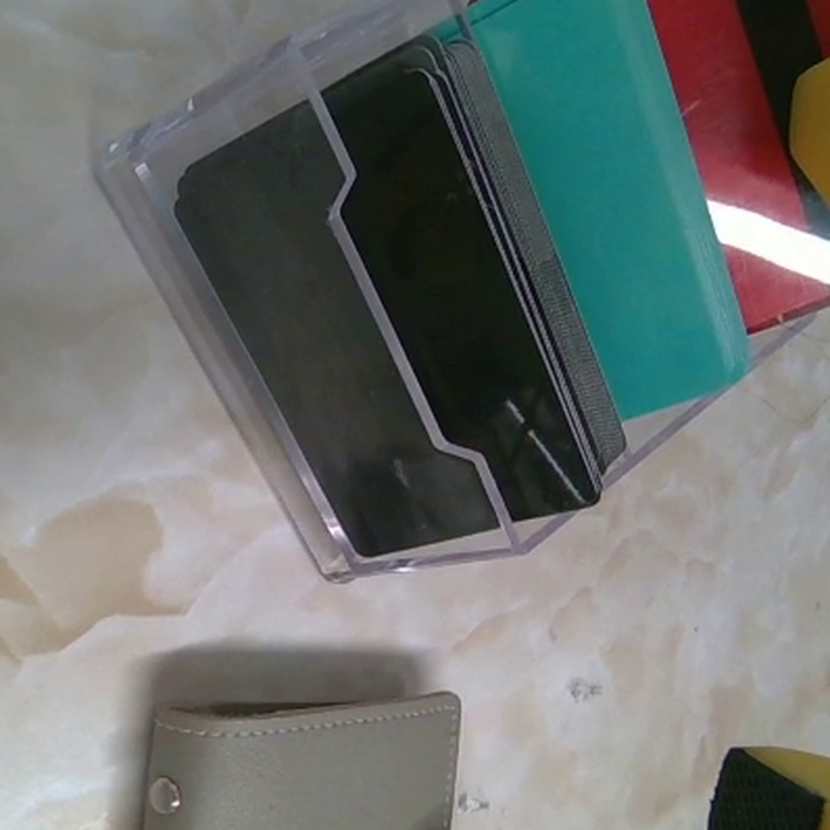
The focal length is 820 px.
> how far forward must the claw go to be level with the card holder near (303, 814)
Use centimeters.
5.3
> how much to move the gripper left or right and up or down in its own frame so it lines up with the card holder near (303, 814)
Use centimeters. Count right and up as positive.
[-0.2, -6.3]
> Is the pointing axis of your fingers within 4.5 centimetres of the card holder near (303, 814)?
no
